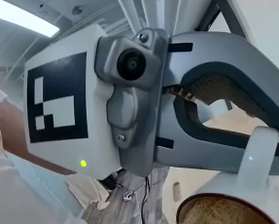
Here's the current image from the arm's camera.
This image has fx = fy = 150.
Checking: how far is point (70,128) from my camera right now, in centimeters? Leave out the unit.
11.3

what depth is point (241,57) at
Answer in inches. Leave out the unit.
3.6

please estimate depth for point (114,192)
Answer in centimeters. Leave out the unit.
279.8

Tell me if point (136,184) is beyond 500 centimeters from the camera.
No

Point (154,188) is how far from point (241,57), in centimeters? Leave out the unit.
227.7

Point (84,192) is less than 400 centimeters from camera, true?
Yes

